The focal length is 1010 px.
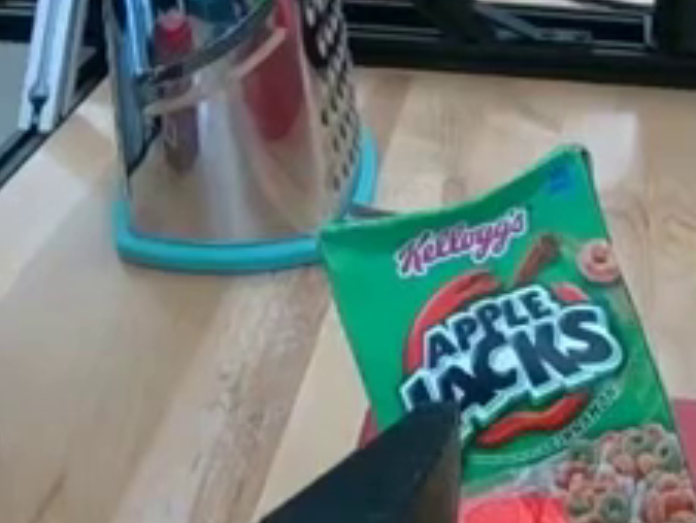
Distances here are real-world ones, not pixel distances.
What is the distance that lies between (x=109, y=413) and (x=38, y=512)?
49 millimetres

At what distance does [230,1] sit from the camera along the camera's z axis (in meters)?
0.41

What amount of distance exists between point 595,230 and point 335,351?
184 millimetres

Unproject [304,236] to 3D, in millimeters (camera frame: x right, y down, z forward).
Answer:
(-18, -11, 467)

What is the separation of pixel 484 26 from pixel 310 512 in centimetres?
56.0

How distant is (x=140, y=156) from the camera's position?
1.503ft

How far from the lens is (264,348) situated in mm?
419

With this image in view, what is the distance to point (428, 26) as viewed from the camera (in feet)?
2.13

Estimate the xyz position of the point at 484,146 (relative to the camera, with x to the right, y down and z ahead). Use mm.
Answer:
(76, -63, 549)

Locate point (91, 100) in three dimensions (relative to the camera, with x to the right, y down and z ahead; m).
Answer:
(-0.144, -0.092, 0.610)

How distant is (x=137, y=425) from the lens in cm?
38.9

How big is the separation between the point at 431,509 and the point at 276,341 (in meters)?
0.34

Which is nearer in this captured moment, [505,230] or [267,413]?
[505,230]

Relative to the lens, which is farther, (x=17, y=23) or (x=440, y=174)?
(x=17, y=23)

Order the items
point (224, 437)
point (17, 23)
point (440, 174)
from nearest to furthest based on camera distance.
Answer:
1. point (224, 437)
2. point (440, 174)
3. point (17, 23)

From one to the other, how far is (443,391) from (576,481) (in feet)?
0.13

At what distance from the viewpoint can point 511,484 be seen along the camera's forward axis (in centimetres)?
24.9

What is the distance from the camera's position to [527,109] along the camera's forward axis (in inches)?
22.91

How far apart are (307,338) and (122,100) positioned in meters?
0.13

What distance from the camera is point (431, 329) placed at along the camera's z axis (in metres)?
0.26

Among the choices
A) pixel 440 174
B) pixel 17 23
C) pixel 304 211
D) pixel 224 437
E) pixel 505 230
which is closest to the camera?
pixel 505 230

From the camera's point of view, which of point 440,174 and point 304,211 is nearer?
point 304,211

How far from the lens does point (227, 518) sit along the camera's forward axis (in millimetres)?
348
